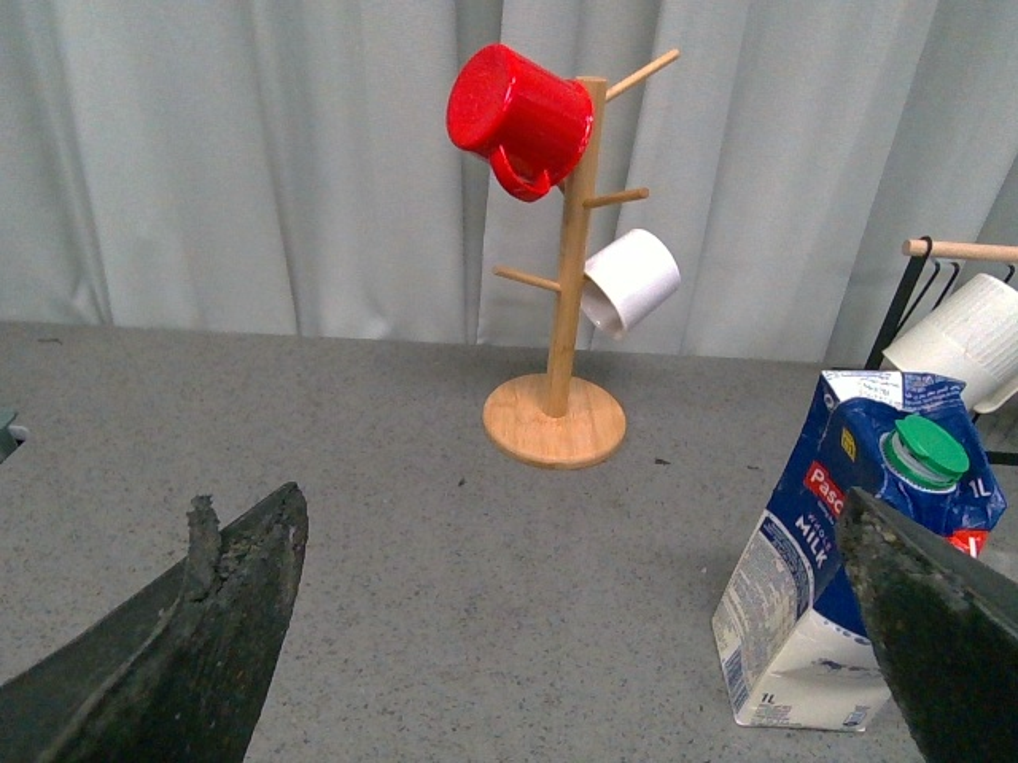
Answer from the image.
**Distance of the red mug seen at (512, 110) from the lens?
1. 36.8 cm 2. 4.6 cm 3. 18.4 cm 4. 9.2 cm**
1.

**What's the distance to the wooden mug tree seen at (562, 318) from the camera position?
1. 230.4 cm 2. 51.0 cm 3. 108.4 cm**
2.

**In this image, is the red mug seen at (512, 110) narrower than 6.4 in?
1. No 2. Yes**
2.

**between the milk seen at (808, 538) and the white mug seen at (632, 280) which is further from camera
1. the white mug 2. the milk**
1.

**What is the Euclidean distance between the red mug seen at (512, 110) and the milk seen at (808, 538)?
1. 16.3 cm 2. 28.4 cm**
2.

